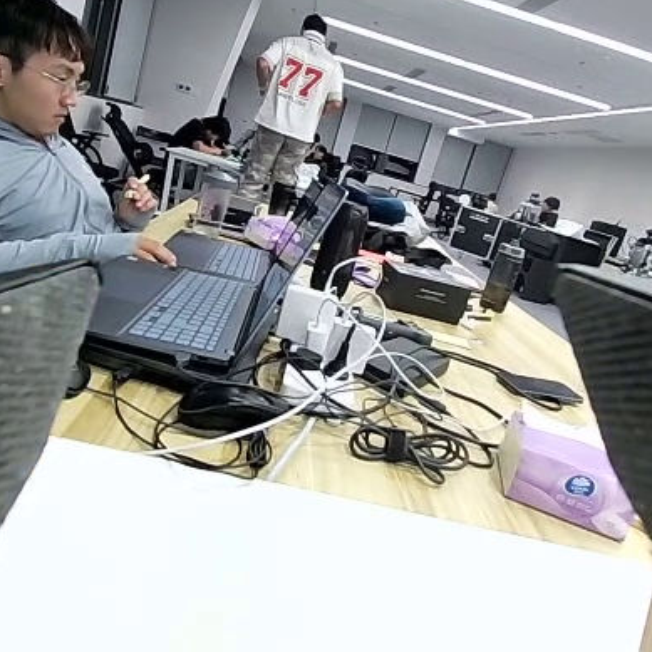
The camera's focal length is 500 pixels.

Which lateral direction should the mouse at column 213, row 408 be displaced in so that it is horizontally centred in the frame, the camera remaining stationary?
Right.
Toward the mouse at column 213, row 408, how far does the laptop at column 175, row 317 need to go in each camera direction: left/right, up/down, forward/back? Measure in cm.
Right: 9.9 cm / down: 7.3 cm / back: 19.7 cm.
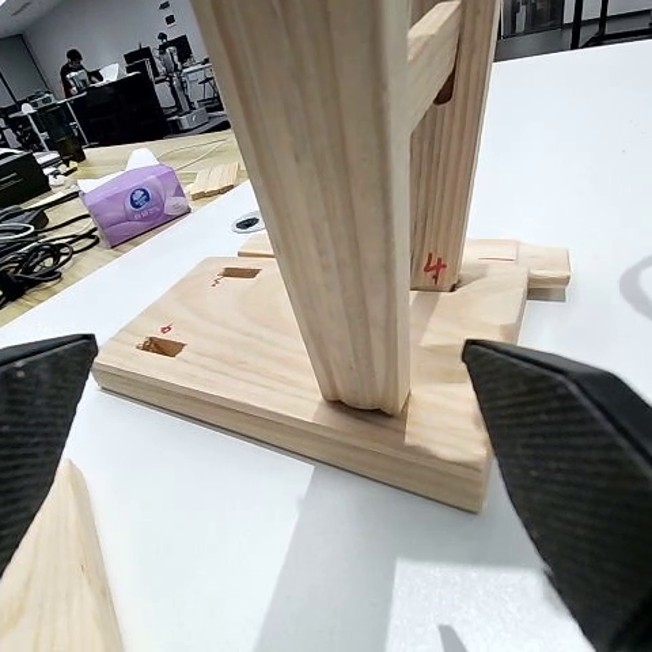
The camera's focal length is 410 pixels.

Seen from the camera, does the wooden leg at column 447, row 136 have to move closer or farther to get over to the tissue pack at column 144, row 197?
Farther.
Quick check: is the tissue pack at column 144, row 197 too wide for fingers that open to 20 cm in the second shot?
No.
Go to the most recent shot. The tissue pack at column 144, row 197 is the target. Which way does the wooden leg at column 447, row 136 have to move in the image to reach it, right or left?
Left.
